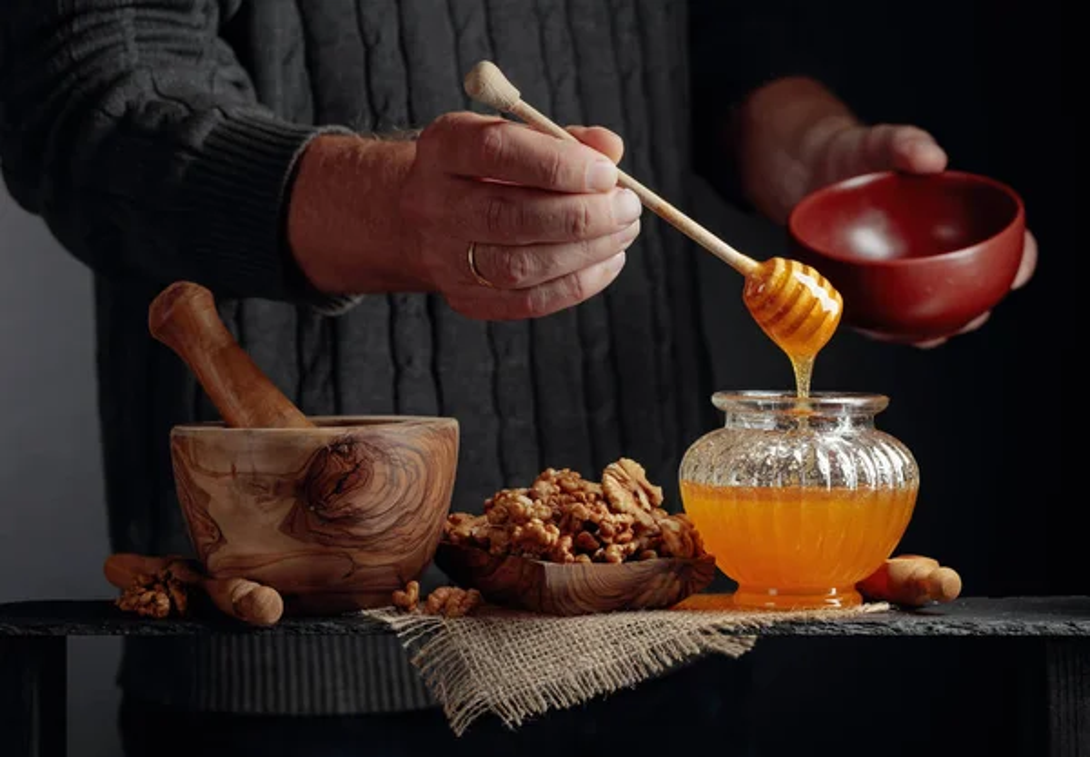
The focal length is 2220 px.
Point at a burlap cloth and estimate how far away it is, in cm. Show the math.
Location: (567, 652)
Edge pixels: (418, 667), (887, 609)
Size in pixels = √((887 − 418)² + (667 − 609)²) = 473 px
Real size ≈ 18.0 cm
Distance = focal length × real size / size in pixels = 2220 × 18.0 / 473 = 84.5 cm
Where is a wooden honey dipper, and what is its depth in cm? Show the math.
Location: (765, 282)
Edge pixels: (471, 71), (831, 333)
Size in pixels = √((831 − 471)² + (333 − 71)²) = 445 px
Real size ≈ 18.6 cm
Distance = focal length × real size / size in pixels = 2220 × 18.6 / 445 = 92.8 cm
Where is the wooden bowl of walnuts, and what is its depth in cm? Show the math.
Location: (576, 545)
Edge pixels: (442, 545), (711, 556)
Size in pixels = √((711 − 442)² + (556 − 545)²) = 269 px
Real size ≈ 10.7 cm
Distance = focal length × real size / size in pixels = 2220 × 10.7 / 269 = 88.3 cm
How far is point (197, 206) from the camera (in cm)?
111.0
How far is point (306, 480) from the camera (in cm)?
86.4
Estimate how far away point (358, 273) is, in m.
1.06
